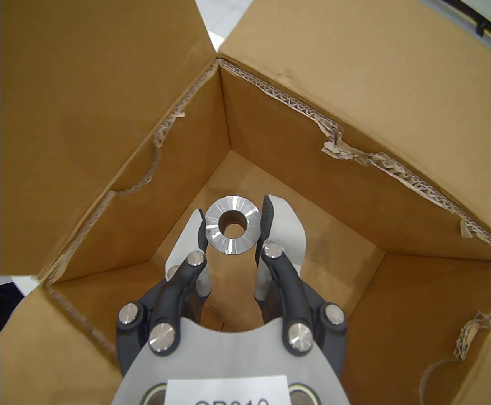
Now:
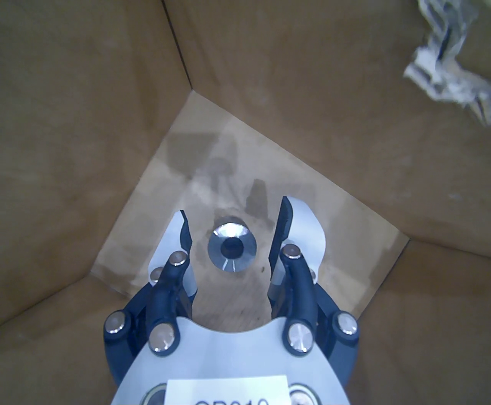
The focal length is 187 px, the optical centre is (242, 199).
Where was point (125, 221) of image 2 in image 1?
[181, 227]
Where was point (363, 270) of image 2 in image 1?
[348, 276]
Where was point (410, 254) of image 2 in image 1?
[386, 265]
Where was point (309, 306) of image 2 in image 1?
on the gripper
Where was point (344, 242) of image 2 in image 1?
[332, 252]
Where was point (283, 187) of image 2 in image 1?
hidden
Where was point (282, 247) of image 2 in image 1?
moved
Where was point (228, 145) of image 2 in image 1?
[250, 181]
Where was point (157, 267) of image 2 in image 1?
moved
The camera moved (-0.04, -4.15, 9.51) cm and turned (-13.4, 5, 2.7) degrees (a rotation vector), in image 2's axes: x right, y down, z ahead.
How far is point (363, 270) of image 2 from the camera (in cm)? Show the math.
In image 1: (348, 276)
Lens distortion: small
With the camera's turn undone = (348, 276) rotated by (13.4, -5, -2.7) degrees = (324, 222)
Shift in y = 222 − 270 = -48 px
Pixels from centre = 222 − 199 = 23 px
Depth = (focal length × move down − pixels from centre × move ahead) / shift = (187 × (-4.15) − 23 × 9.51) / (-48) = (-776.05 − 218.73) / (-48) = -994.78 / (-48) = 20.7 cm
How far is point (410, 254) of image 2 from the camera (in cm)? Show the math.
In image 1: (386, 265)
Lens distortion: too large to triangulate
Estimated depth ≈ 20.1 cm
